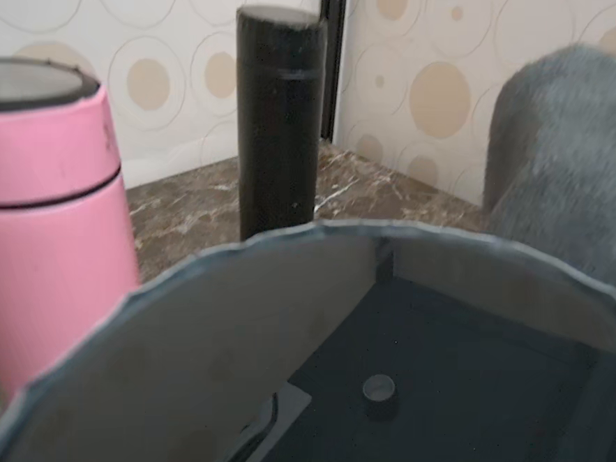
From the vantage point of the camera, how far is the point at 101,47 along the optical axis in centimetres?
58.2

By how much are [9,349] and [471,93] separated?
2.168 ft

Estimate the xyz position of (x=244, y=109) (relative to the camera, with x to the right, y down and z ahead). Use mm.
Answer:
(-43, -80, 363)

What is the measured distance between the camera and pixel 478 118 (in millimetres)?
698

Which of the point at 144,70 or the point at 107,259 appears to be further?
the point at 144,70

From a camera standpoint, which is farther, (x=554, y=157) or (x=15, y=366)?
(x=15, y=366)

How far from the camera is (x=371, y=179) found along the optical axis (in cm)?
69.3

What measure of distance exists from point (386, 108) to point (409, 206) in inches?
9.36

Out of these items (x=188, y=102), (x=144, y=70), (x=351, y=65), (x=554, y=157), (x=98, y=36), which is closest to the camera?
(x=554, y=157)

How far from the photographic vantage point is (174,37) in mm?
641

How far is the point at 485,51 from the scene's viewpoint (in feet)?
2.189

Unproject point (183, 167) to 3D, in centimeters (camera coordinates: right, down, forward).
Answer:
(-17.1, -8.0, 71.1)

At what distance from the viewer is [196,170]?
66.9 centimetres

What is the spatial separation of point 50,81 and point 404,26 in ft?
2.148

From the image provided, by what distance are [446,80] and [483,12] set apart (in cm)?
9.6

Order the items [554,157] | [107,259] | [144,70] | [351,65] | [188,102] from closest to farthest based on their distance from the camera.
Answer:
[554,157], [107,259], [144,70], [188,102], [351,65]

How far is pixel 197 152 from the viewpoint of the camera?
0.719m

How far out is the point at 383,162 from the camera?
33.00 inches

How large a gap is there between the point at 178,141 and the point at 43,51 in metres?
0.184

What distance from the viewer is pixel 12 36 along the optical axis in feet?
1.703

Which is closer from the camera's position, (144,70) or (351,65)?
(144,70)

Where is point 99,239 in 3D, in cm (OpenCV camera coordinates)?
(-7.8, 0.4, 18.9)
